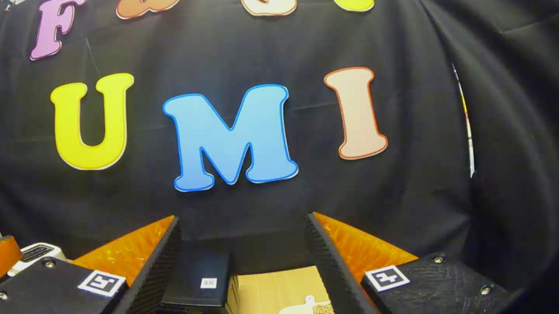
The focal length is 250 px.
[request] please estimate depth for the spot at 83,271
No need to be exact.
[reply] Depth: 3 in.
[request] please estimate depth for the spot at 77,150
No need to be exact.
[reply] Depth: 21 in.
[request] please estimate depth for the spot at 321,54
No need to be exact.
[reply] Depth: 26 in.
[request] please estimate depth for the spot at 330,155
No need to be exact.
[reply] Depth: 27 in.
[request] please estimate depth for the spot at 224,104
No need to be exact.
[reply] Depth: 24 in.
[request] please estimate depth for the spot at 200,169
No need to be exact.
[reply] Depth: 24 in.
